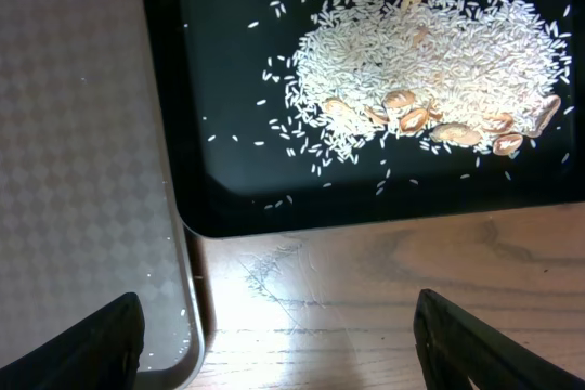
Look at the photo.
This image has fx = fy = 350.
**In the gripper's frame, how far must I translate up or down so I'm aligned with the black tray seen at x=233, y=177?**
down by 24 millimetres

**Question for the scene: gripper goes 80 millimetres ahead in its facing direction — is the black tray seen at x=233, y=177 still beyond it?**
yes

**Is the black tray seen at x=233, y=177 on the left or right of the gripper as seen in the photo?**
left

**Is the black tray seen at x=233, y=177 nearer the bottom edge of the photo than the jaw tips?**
no

